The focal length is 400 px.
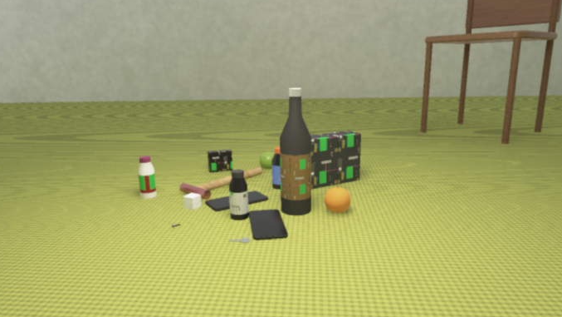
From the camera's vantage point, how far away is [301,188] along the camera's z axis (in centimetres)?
95.1

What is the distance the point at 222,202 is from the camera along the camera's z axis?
3.405 feet

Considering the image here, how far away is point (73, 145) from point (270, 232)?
140.8 centimetres

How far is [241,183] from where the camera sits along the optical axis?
924mm

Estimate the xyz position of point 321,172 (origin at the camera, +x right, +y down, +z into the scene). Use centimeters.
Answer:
(11.8, 4.2, 116.4)

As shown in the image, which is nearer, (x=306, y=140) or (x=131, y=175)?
(x=306, y=140)

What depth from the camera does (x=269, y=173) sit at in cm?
133.2

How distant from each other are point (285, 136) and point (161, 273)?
408 millimetres

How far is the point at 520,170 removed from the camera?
4.318 feet

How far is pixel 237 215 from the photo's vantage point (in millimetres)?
937

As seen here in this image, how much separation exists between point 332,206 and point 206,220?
304mm

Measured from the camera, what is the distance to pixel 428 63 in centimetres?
192.4

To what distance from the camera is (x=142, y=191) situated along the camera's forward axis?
1.098 metres

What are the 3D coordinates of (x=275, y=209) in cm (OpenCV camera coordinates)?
(-1.5, 12.6, 98.6)

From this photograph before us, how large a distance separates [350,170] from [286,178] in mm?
331

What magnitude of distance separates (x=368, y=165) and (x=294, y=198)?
1.746 feet

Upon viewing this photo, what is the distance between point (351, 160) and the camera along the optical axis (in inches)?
47.59

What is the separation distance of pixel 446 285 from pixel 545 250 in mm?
268

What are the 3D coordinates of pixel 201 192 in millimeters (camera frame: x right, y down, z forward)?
(-219, 94, 1082)

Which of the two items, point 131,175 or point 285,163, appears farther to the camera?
point 131,175
